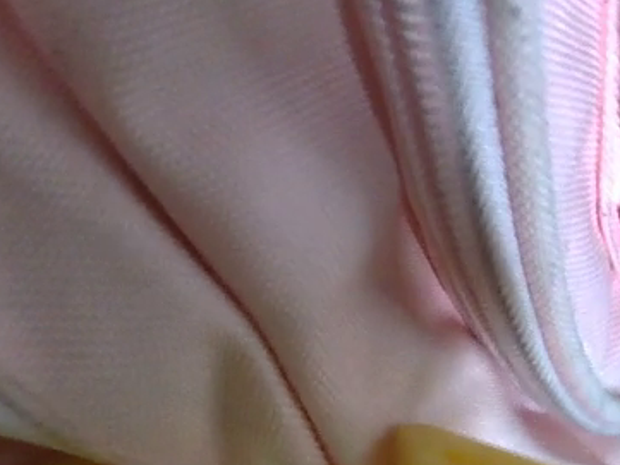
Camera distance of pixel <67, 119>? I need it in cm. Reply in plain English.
In camera coordinates, pixel <67, 119> has a depth of 7.2 centimeters.
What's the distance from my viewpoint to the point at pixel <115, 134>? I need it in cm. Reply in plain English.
In this image, the depth of the point at pixel <115, 134> is roughly 7.3 centimeters.
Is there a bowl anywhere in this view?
No, I don't see a bowl here.
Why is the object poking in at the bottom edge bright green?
It isn't green; the object at the bottom edge is yellow.
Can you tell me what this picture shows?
It's a close-up of pale pink fabric with a seam or fold running across it, thick whitish piped edging on the right, and a bit of something yellow at the bottom.
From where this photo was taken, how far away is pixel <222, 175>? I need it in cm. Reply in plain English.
Relative to the camera, pixel <222, 175> sits at a depth of 7.9 centimeters.
